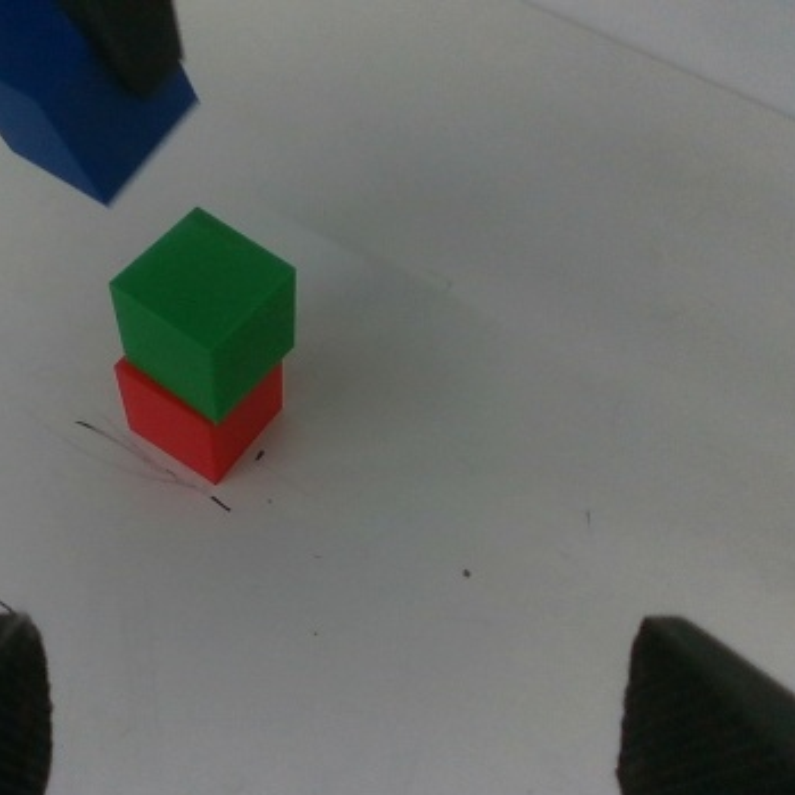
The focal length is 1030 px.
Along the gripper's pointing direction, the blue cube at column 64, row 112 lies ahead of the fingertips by 197 mm.
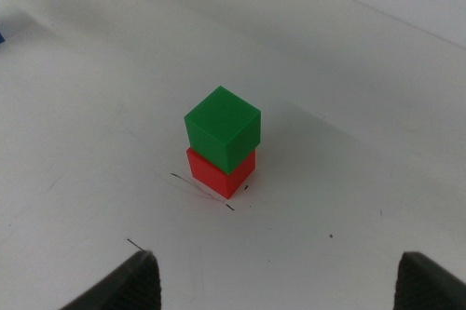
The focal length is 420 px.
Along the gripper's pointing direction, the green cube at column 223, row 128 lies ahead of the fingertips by 258 mm.
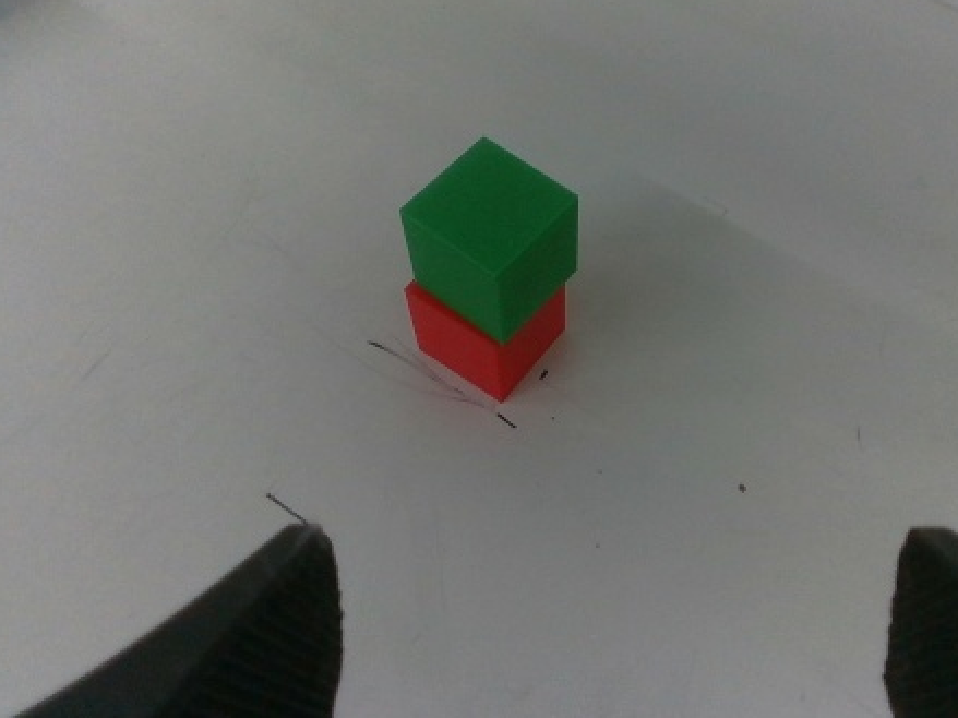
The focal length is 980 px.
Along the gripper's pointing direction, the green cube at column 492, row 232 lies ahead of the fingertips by 259 mm.
